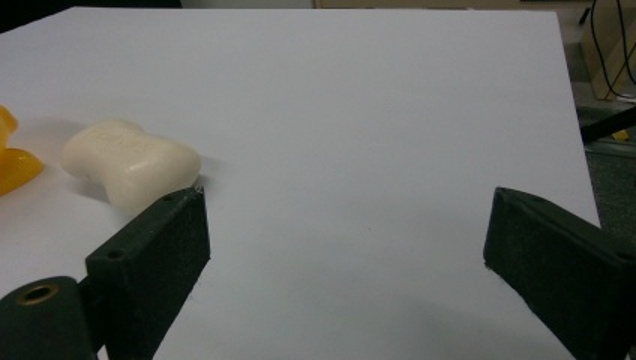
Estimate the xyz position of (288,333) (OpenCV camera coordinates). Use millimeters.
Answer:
(-11, 60, 126)

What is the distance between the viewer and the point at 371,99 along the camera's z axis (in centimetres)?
25.4

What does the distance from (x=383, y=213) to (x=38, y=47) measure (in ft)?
1.902

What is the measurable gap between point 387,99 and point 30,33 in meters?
0.631

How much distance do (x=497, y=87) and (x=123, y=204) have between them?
0.264 m

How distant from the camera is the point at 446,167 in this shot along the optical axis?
187 mm

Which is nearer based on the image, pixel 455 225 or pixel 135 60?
pixel 455 225

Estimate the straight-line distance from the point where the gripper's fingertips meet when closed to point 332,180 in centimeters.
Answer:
7.7

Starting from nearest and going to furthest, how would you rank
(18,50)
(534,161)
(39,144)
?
1. (534,161)
2. (39,144)
3. (18,50)

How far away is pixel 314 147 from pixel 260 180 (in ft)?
0.141

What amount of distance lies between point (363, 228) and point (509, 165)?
0.094 meters

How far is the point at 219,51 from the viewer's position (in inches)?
14.74

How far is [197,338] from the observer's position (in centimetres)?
12.9

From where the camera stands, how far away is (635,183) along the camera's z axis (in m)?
0.868

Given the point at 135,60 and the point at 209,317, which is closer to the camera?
the point at 209,317

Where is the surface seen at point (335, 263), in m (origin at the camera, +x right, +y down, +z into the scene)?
(0.008, 0.038, 0.148)

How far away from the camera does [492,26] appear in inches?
13.59

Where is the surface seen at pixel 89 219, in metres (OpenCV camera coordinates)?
(-0.131, 0.023, 0.186)

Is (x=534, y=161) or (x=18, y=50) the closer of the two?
(x=534, y=161)

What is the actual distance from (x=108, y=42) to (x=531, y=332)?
0.562m

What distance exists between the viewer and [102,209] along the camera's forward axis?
191mm

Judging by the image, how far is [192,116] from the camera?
26.4 cm

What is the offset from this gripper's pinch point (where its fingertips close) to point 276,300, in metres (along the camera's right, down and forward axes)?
(-0.026, 0.044, 0.025)

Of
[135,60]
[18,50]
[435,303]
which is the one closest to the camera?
[435,303]

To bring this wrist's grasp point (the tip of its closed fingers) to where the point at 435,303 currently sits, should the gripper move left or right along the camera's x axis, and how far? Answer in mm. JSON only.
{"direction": "right", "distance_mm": 38}

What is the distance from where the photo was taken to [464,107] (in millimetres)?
232

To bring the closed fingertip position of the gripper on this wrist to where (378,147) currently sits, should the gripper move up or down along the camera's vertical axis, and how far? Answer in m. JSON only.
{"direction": "up", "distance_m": 0.027}
